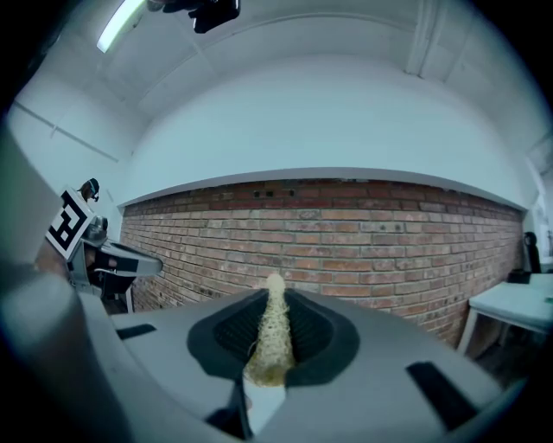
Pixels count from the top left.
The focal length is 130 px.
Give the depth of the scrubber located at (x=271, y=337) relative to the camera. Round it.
6 centimetres
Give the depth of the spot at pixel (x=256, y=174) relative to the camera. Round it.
59 centimetres
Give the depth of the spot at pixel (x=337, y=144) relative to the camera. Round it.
51 centimetres
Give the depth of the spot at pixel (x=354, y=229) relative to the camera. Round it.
55 centimetres
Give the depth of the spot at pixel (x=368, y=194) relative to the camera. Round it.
57 centimetres
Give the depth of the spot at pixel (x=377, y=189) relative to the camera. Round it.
56 centimetres
